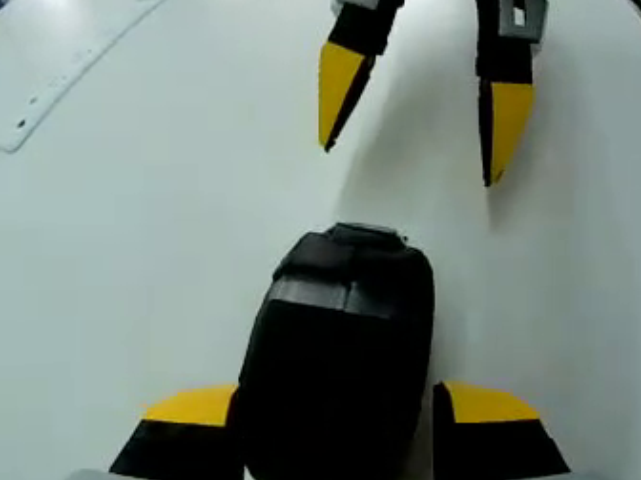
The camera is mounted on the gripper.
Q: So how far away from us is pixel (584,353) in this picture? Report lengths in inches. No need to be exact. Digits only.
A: 6
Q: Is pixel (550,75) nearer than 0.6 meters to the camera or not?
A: Yep.
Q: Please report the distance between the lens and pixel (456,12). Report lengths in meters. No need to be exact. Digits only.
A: 0.32
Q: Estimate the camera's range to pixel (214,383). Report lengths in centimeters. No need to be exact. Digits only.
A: 17
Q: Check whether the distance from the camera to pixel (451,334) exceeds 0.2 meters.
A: Nope.
